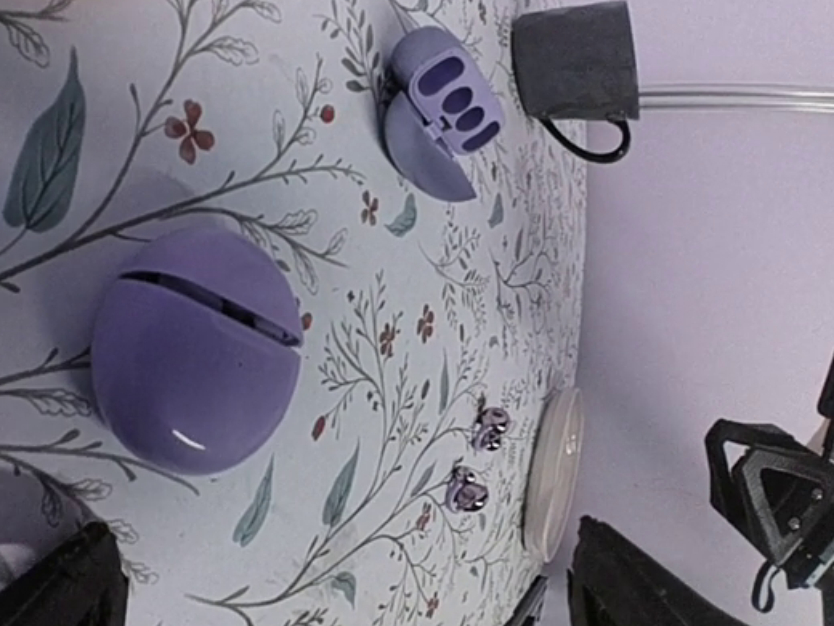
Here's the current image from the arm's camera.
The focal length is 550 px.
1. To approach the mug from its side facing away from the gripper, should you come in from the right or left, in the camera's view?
Right
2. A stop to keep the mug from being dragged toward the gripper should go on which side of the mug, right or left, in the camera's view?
Left
